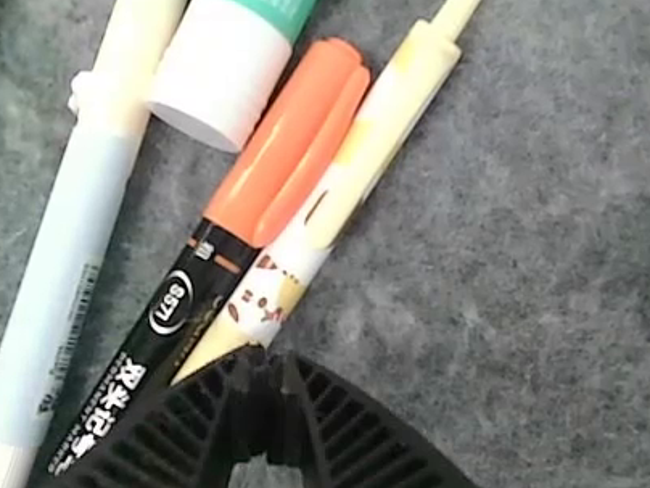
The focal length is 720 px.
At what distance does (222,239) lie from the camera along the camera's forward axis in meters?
0.128

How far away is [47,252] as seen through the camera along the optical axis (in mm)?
126

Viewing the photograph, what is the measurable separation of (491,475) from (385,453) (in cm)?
4.3

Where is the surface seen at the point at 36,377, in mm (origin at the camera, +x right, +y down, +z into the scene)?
(-49, 23, 125)

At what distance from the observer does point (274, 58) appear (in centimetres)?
12.9

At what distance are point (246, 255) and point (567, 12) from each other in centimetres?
8.0

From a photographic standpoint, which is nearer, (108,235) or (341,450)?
(341,450)

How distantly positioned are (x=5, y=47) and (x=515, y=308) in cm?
11.0

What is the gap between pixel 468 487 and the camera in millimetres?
92

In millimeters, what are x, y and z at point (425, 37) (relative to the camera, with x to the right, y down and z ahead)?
(19, -38, 135)

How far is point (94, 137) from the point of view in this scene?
0.421ft

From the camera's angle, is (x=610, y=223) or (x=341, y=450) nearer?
(x=341, y=450)

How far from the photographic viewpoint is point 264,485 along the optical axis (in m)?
0.132

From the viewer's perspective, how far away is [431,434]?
0.133 metres

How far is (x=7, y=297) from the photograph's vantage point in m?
0.135

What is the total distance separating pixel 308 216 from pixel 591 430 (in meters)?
0.065

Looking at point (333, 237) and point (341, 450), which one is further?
point (333, 237)

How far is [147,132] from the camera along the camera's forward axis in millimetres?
140

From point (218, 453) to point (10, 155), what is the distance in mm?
72

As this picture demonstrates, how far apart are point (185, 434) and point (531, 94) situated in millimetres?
91

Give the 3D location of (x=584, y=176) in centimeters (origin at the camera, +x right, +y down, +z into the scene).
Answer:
(5.0, -1.3, 14.0)
